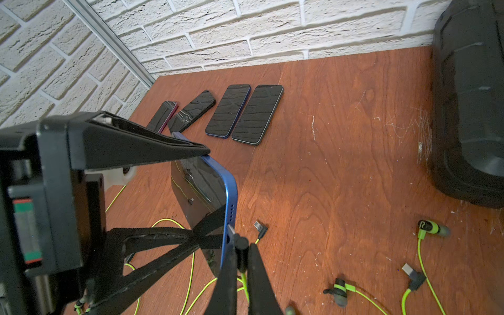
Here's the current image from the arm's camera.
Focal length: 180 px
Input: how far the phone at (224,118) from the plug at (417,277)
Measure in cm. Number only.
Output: 37.4
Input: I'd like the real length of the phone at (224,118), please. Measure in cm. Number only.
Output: 14.7
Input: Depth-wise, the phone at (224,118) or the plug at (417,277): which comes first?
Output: plug
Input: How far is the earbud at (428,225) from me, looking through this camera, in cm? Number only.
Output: 18.9
